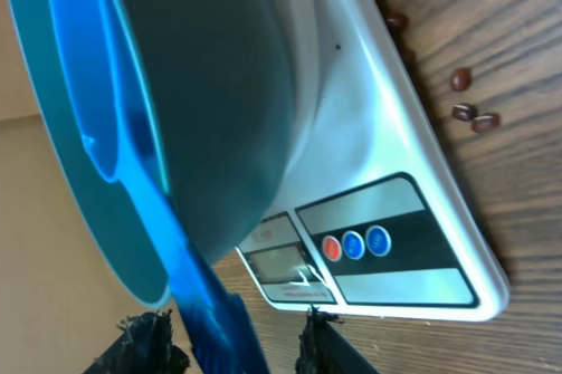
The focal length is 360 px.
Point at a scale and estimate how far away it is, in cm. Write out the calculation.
Position in the image: (365, 246)
Edge pixels: (370, 315), (386, 27)
Span in pixels = √((386 − 370)² + (315 − 27)²) = 288 px
Actual span ≈ 12.5 cm
Depth = focal length × actual span / span in pixels = 360 × 12.5 / 288 = 15.6 cm
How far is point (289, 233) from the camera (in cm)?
19.3
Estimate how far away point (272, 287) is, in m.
0.232
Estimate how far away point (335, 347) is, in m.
0.072
